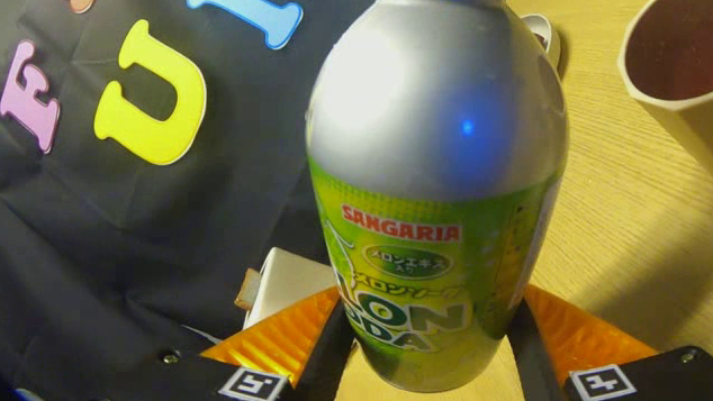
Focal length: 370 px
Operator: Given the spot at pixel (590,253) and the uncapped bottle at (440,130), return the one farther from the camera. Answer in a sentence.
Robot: Between the uncapped bottle at (440,130) and the spot at pixel (590,253), the one that lies farther from the camera is the spot at pixel (590,253).
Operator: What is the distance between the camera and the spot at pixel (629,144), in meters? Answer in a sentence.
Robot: Seen from the camera, the spot at pixel (629,144) lies at a depth of 0.240 m.
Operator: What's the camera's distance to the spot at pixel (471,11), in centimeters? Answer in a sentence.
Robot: Measured from the camera, the spot at pixel (471,11) is 6.3 cm away.
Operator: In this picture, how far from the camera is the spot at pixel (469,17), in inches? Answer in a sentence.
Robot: Along the camera's viewing axis, the spot at pixel (469,17) is 2.5 in out.
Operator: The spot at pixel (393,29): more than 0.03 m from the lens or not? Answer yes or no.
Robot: yes
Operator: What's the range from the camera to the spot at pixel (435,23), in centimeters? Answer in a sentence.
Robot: From where the picture was taken, the spot at pixel (435,23) is about 6.4 cm away.
